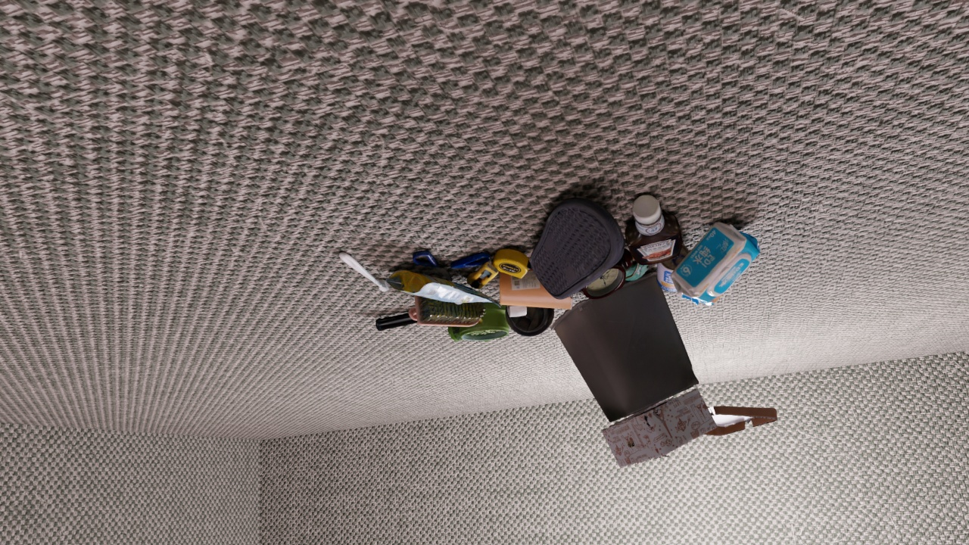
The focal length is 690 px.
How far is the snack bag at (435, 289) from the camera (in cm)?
117.3
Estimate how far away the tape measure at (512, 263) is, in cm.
110.0
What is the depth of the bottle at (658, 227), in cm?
100.8
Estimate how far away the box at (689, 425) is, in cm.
125.8
